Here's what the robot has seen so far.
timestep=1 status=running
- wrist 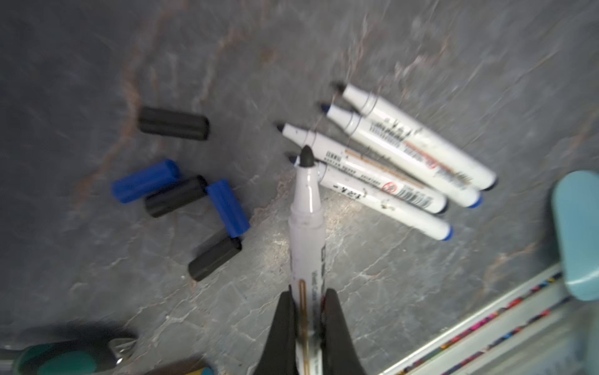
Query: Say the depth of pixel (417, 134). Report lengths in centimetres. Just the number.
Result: 13.1
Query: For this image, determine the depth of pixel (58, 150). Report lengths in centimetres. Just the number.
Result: 12.5
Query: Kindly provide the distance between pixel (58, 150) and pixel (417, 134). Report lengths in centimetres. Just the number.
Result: 21.7
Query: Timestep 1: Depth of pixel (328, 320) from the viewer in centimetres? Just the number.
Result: 6.5
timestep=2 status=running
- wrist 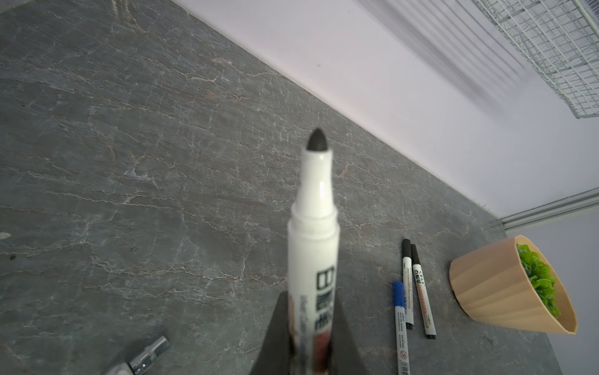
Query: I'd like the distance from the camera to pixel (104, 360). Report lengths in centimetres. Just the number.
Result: 16.4
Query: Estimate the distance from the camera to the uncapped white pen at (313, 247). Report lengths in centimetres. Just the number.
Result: 5.3
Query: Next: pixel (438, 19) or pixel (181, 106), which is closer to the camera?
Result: pixel (181, 106)
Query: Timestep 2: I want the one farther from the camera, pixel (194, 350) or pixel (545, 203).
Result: pixel (545, 203)
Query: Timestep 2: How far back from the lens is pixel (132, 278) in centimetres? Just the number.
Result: 19.3
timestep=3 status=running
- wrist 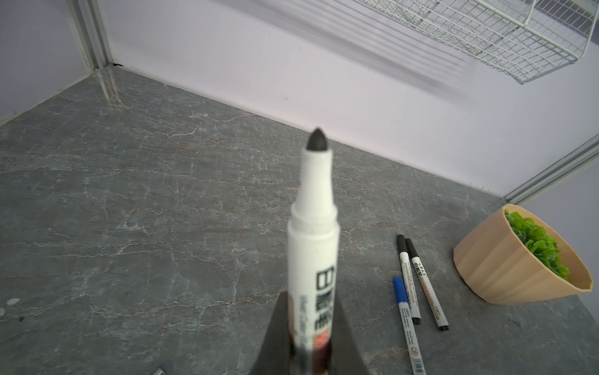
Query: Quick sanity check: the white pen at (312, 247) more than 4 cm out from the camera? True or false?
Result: true
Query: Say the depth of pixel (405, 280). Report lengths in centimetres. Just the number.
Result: 33.7
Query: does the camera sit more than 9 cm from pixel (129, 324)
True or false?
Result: true
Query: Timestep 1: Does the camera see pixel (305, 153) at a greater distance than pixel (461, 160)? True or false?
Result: false
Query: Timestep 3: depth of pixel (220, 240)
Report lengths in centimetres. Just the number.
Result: 28.7
